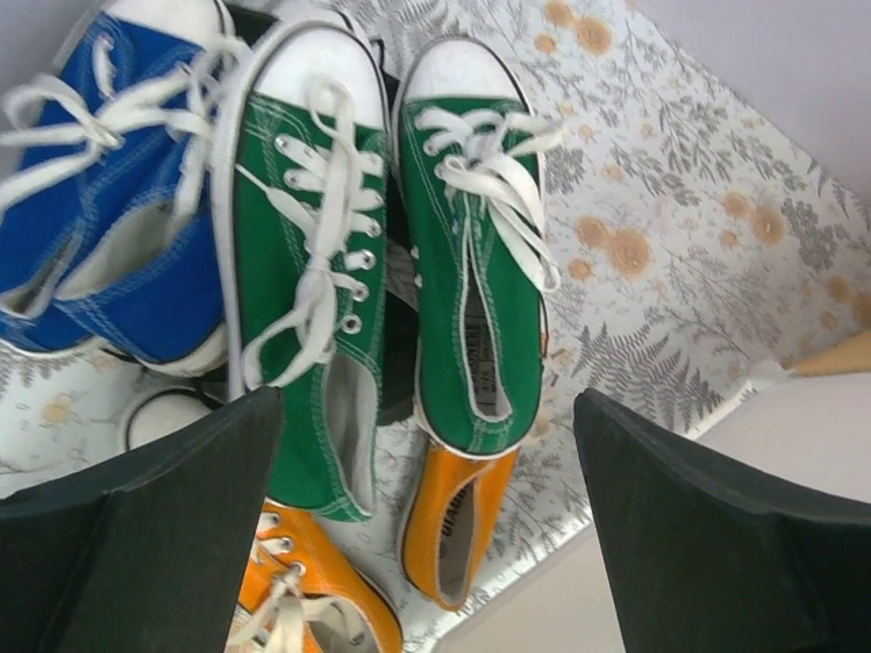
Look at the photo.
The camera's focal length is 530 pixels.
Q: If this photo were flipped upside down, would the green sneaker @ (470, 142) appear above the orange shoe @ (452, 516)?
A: No.
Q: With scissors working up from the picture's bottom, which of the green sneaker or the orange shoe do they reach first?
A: The orange shoe.
